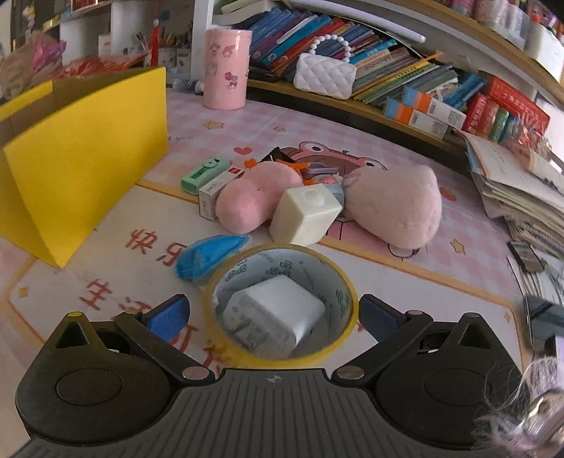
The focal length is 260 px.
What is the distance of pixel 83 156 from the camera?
0.555 ft

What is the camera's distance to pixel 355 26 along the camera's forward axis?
1.375ft

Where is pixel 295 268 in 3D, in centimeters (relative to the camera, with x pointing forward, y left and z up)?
(17.6, -1.6, -2.3)

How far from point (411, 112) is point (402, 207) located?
1.234 ft

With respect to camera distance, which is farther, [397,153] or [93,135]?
[397,153]

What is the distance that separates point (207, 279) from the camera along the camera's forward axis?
6.51 inches

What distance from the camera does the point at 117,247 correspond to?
201 millimetres

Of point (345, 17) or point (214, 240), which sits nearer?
point (214, 240)

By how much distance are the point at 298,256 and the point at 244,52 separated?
1.356 feet

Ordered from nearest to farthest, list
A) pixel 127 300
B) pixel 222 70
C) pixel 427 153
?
1. pixel 127 300
2. pixel 222 70
3. pixel 427 153

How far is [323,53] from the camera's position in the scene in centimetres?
46.0

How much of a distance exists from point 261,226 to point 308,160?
16.2 centimetres

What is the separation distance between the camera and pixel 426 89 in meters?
0.444

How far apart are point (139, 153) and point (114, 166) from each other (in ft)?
0.152

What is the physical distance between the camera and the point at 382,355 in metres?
0.062

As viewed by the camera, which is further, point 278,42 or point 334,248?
point 278,42

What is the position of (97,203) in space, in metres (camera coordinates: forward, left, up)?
(0.206, 0.163, 0.029)

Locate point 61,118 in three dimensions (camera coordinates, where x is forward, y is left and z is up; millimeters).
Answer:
(132, 154, 84)

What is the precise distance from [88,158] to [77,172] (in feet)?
0.056

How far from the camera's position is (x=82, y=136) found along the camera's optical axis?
6.32 inches

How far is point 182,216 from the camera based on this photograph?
0.784 ft

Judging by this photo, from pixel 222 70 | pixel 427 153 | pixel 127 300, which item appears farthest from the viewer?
pixel 427 153

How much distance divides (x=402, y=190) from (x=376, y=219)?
0.124 feet
